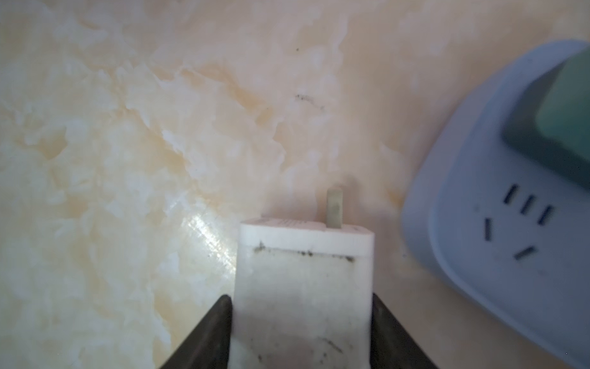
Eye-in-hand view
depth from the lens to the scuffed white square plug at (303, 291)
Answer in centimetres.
7.7
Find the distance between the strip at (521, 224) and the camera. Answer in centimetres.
7.6
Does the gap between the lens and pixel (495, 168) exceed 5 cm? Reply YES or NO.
YES
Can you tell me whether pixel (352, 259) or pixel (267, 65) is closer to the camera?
pixel (352, 259)
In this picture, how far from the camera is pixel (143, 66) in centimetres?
12.6
